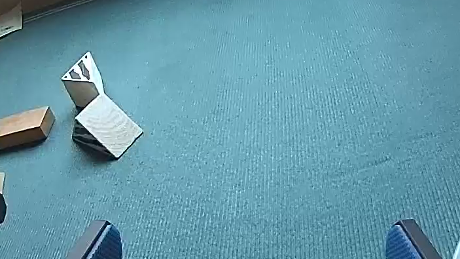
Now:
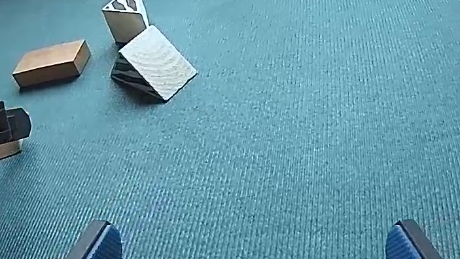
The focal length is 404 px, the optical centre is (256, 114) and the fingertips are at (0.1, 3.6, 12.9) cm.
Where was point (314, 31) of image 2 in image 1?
[243, 85]
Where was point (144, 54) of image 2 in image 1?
[97, 119]
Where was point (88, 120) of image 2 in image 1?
[54, 179]
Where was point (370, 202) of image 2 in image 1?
[282, 233]
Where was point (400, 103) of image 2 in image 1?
[312, 145]
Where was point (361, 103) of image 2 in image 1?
[279, 149]
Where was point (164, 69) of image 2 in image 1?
[114, 131]
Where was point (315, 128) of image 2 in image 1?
[238, 174]
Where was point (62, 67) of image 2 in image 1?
[30, 132]
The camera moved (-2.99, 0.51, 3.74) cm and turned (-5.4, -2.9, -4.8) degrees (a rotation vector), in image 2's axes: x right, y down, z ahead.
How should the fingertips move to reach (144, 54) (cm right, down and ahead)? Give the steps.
In image 1: (97, 119)
Lens distortion: too large to triangulate
Estimated depth ≈ 23.5 cm
Right of the camera ≈ -6.8 cm
Down from the camera ≈ -3.6 cm
Offset = (right, down, depth) - fingertips = (-6.8, -3.6, 23.5) - (0.1, 3.6, 12.9) = (-6.9, -7.2, 10.6) cm
Between the fingers? no
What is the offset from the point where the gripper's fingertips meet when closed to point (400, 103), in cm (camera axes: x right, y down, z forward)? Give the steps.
In image 1: (312, 145)
Lens distortion: too large to triangulate
Estimated depth ≈ 20.2 cm
Right of the camera ≈ 7.5 cm
Down from the camera ≈ -0.5 cm
Offset = (right, down, depth) - fingertips = (7.5, -0.5, 20.2) - (0.1, 3.6, 12.9) = (7.4, -4.1, 7.3) cm
Between the fingers? no
